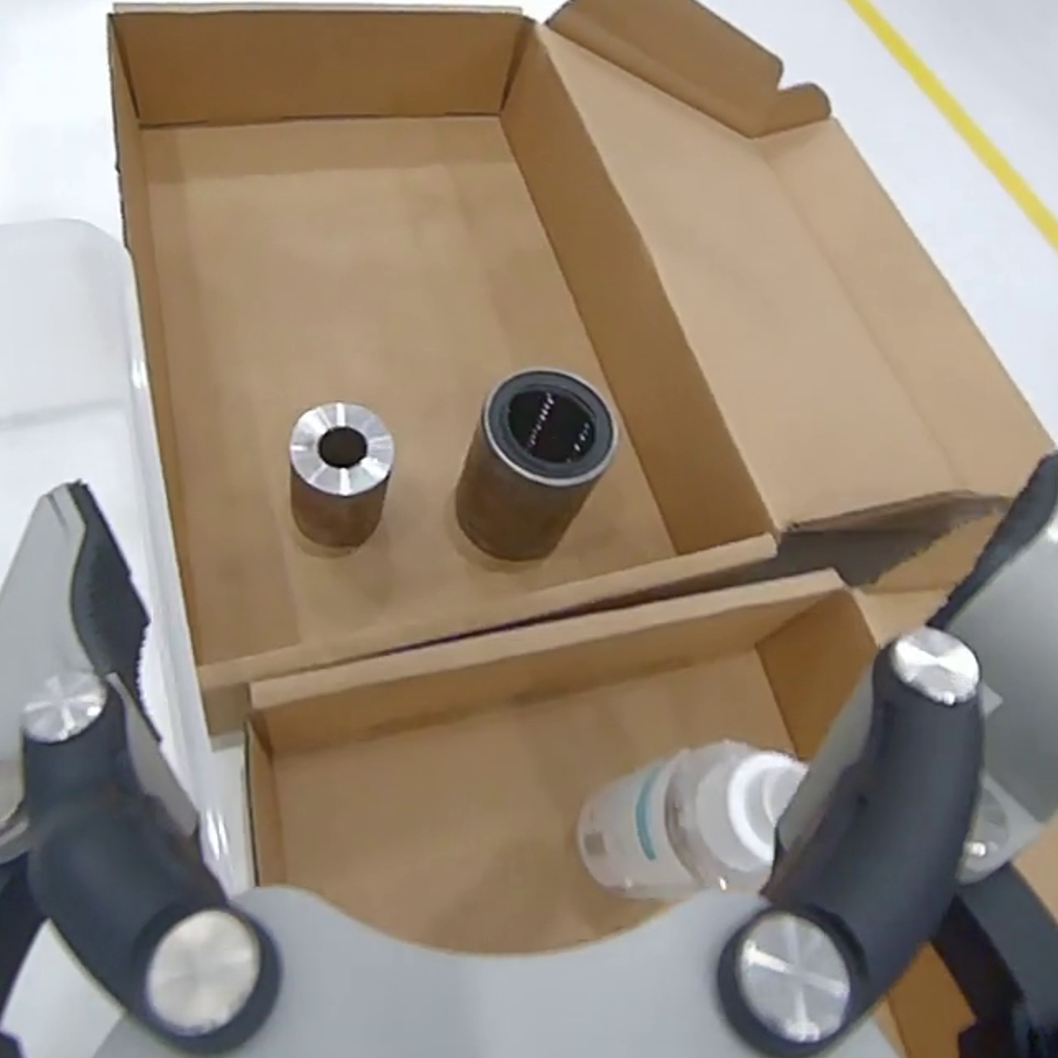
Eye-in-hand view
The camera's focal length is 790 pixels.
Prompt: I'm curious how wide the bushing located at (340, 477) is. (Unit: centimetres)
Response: ~3.6 centimetres

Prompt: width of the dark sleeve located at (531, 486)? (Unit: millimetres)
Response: ~49 millimetres

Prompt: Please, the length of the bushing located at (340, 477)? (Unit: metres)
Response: ~0.059 metres

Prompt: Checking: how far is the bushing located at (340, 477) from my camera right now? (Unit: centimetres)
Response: ~28.7 centimetres

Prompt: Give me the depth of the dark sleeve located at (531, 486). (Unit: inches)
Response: ~11.2 inches

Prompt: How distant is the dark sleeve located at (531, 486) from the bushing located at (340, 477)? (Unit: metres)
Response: ~0.069 metres

